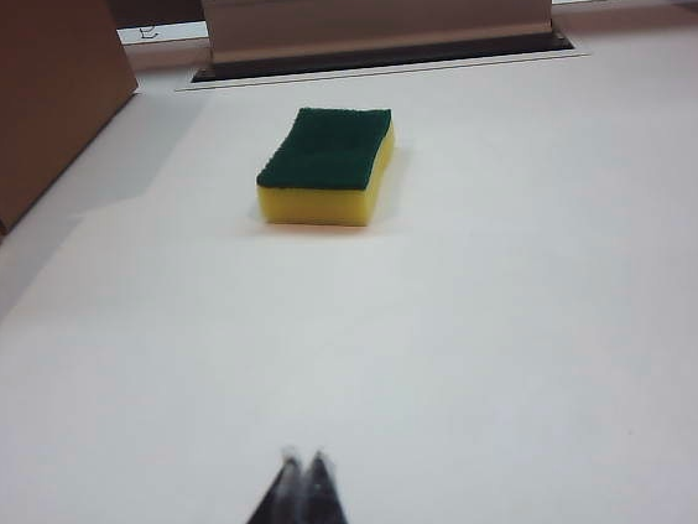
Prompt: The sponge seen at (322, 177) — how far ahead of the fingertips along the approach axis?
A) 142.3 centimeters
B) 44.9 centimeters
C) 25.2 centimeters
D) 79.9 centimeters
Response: C

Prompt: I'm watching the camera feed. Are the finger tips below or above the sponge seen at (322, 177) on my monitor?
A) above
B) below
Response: B

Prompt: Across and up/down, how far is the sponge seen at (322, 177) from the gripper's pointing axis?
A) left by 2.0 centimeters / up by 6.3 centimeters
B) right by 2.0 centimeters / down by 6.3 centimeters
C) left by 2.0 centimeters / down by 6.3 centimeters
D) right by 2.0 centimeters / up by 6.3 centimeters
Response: C

